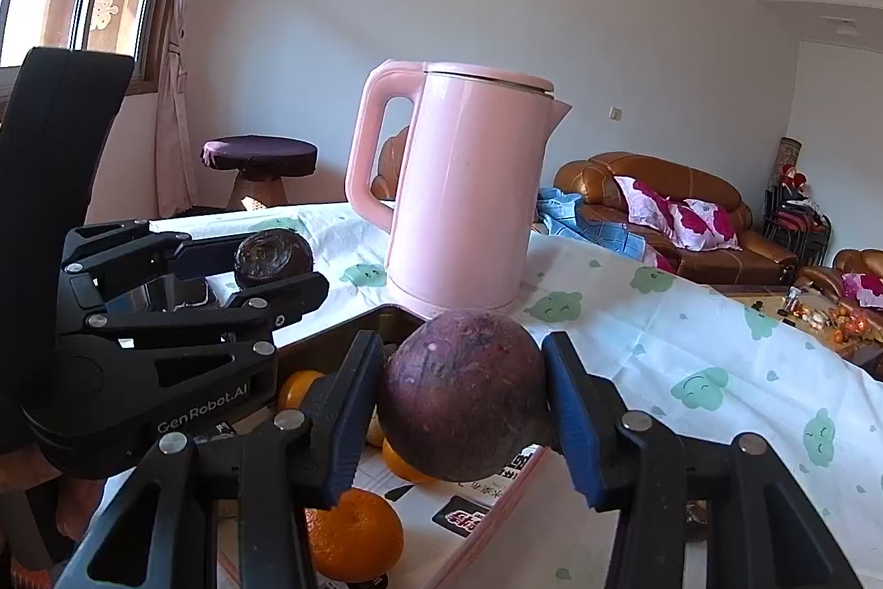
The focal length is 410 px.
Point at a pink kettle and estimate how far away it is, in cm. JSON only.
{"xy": [460, 223], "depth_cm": 35.5}
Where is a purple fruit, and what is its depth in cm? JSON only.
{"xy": [463, 391], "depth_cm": 9.1}
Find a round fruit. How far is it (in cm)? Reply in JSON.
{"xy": [356, 538], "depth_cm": 12.5}
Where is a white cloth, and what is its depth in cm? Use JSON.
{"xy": [777, 397], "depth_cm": 27.7}
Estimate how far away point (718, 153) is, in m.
3.101
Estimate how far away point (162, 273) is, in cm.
14.6
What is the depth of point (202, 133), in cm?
204.6
